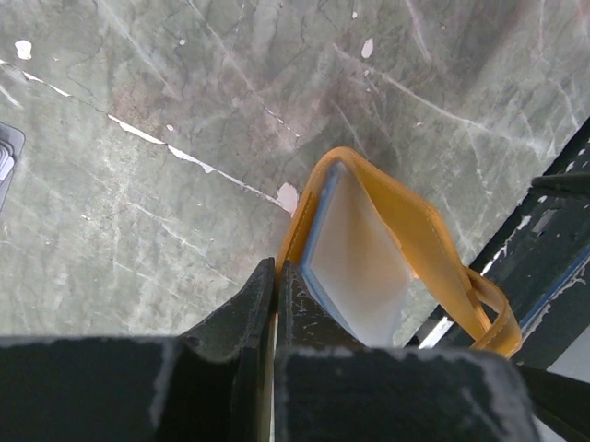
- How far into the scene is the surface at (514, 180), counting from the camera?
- I'd say 23.0 cm.
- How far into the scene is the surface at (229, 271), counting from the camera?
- I'd say 21.5 cm.
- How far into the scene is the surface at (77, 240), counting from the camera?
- I'd say 19.1 cm.
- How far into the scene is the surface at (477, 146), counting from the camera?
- I'd say 21.6 cm.
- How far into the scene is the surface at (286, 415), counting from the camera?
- I'd say 3.0 cm.
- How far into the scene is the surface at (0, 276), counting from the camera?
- I'd say 19.1 cm.
